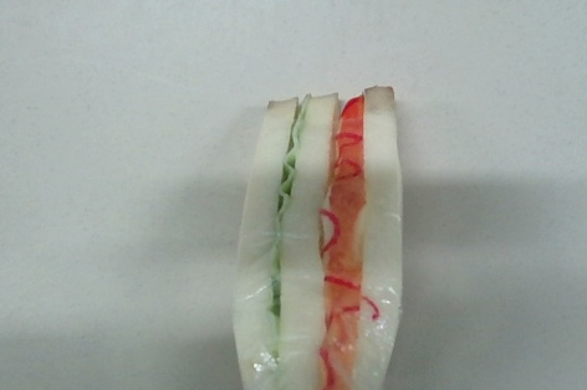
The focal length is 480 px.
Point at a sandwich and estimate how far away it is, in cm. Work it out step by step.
Pixel: (322, 270)
Endpoints: (234, 303), (401, 303)
Size in the image = 401 - 234 = 167 px
Real size ≈ 4.8 cm
Distance from the camera = focal length × real size / size in the image = 480 × 4.8 / 167 = 13.8 cm
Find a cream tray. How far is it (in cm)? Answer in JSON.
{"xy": [547, 71], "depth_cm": 20.0}
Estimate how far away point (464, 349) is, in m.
0.23
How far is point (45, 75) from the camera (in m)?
0.18
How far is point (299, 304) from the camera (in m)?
0.14
